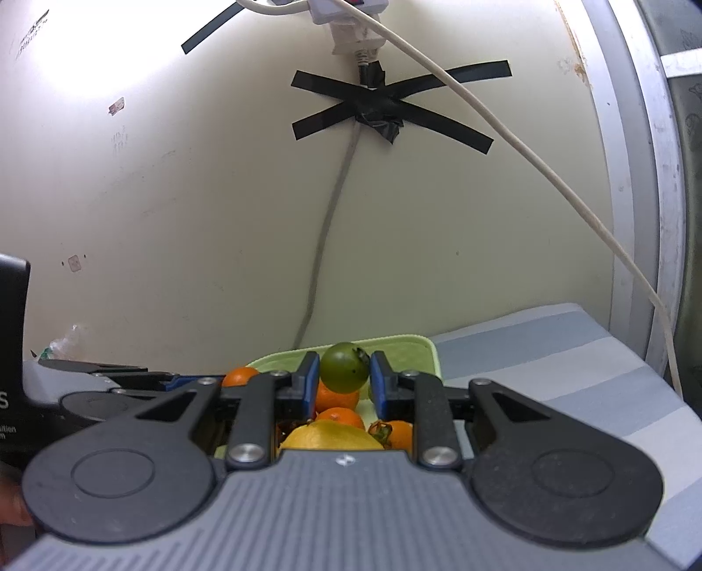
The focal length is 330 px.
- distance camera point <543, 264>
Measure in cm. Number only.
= 32.4
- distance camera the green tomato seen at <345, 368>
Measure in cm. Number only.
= 13.8
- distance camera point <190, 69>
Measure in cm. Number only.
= 28.5
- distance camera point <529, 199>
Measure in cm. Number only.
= 30.3
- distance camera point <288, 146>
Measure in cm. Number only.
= 31.1
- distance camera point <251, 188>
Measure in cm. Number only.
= 32.9
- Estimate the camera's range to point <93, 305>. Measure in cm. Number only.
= 41.1
